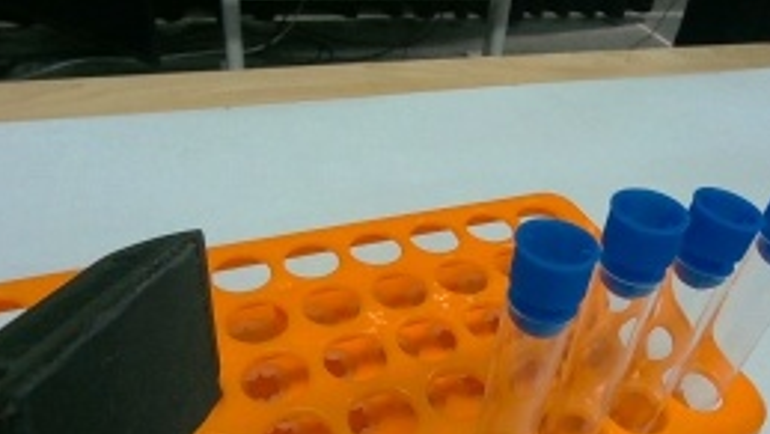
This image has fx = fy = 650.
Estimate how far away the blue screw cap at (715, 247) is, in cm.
15.1
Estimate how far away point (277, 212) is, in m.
0.31
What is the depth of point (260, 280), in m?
0.23
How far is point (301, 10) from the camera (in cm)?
213.0
